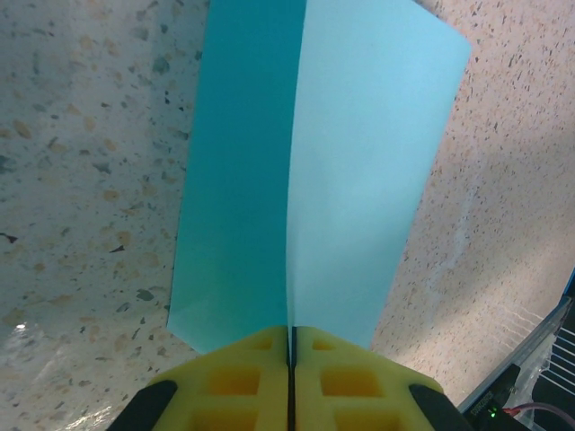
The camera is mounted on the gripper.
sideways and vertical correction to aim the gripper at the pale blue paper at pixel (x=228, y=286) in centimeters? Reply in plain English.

Move 1.8 cm to the left and 0.9 cm up.

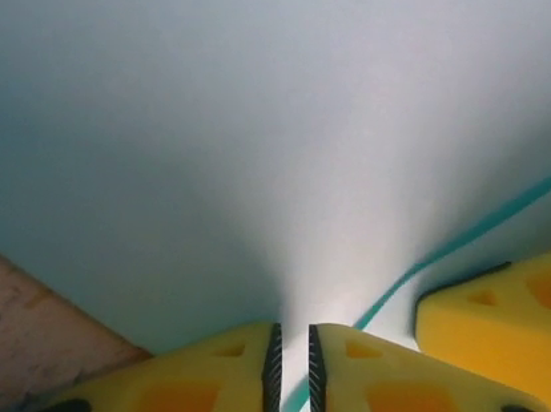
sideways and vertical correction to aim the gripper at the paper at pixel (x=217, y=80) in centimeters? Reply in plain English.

Move 1.1 cm to the left and 5.0 cm up.

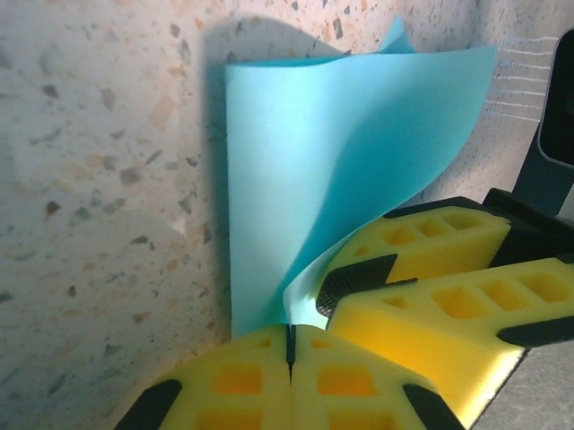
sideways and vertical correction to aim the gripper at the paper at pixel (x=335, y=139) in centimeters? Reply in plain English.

Move 1.0 cm to the right and 5.0 cm up.

